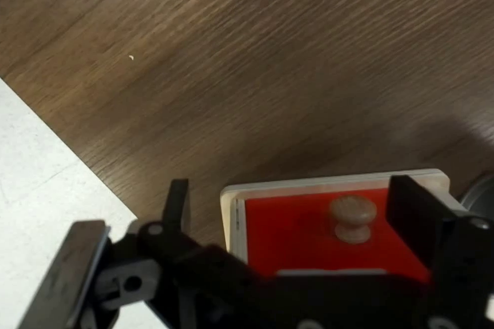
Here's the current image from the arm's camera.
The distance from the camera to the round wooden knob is 7.3 inches.
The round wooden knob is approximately 0.8 inches in width.
